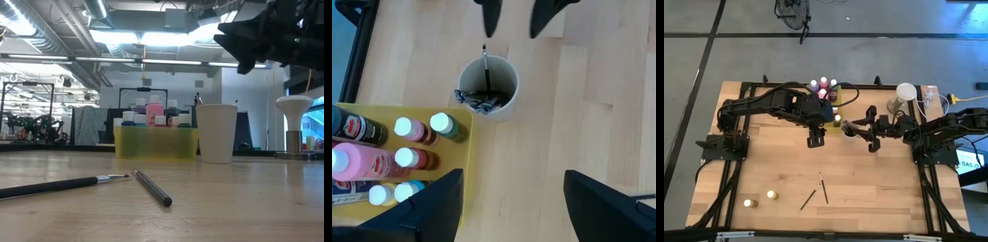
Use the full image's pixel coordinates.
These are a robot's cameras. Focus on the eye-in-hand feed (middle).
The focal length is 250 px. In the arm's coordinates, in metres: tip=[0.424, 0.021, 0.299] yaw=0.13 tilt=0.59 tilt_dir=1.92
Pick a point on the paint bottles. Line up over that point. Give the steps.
Paint bottles: at (360, 162)
Going straight down, the gripper lands at: (524, 190)
Offset right in the image ≈ -0.203 m
Offset up in the image ≈ 0.034 m
Image right, in the arm's axes = (cos(yaw), sin(yaw)) = (cos(0.13), sin(0.13)) = (0.992, 0.130)
Image up, in the arm's axes = (-sin(yaw), cos(yaw)) = (-0.130, 0.992)
Move = offset right × image right + offset up × image up = -0.203 × (0.992, 0.130) + 0.034 × (-0.130, 0.992) = (-0.206, 0.007) m
Goal = tip + move = (0.424, 0.021) + (-0.206, 0.007) = (0.218, 0.028) m
Length of the move = √((-0.206)² + 0.007²) = 0.206 m
Lined up before moving (within 0.02 m)? 0.206 ≥ 0.02, so no
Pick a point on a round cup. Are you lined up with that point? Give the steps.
Round cup: at (488, 88)
Going straight down, the gripper lands at: (524, 190)
Offset right in the image ≈ -0.047 m
Offset up in the image ≈ 0.151 m
Image right, in the arm's axes = (cos(yaw), sin(yaw)) = (cos(0.13), sin(0.13)) = (0.992, 0.130)
Image up, in the arm's axes = (-sin(yaw), cos(yaw)) = (-0.130, 0.992)
Move = offset right × image right + offset up × image up = -0.047 × (0.992, 0.130) + 0.151 × (-0.130, 0.992) = (-0.066, 0.144) m
Goal = tip + move = (0.424, 0.021) + (-0.066, 0.144) = (0.358, 0.165) m
Length of the move = √((-0.066)² + 0.144²) = 0.158 m
Lined up (within 0.02 m)? 0.158 ≥ 0.02, so no
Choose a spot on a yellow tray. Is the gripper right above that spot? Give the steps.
Yellow tray: at (451, 159)
Going straight down, the gripper lands at: (524, 190)
Offset right in the image ≈ -0.126 m
Offset up in the image ≈ 0.054 m
Image right, in the arm's axes = (cos(yaw), sin(yaw)) = (cos(0.13), sin(0.13)) = (0.992, 0.130)
Image up, in the arm's axes = (-sin(yaw), cos(yaw)) = (-0.130, 0.992)
Move = offset right × image right + offset up × image up = -0.126 × (0.992, 0.130) + 0.054 × (-0.130, 0.992) = (-0.132, 0.037) m
Goal = tip + move = (0.424, 0.021) + (-0.132, 0.037) = (0.292, 0.058) m
Length of the move = √((-0.132)² + 0.037²) = 0.137 m
Lined up (within 0.02 m)? 0.137 ≥ 0.02, so no
